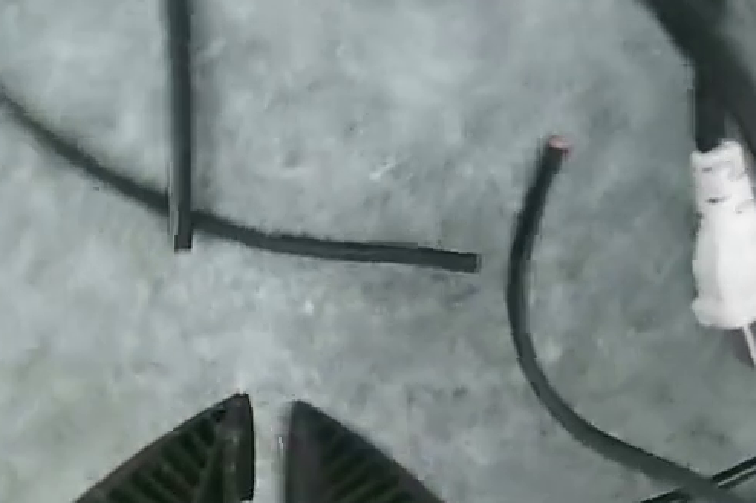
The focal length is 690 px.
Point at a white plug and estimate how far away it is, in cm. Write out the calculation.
Pixel: (735, 256)
Edges: (738, 144), (738, 329)
Size in the image = 329 - 144 = 185 px
Real size ≈ 4.0 cm
Depth = focal length × real size / size in the image = 690 × 4.0 / 185 = 14.9 cm
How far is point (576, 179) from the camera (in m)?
0.154
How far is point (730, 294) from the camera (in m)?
0.152
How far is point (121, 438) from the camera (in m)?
0.162
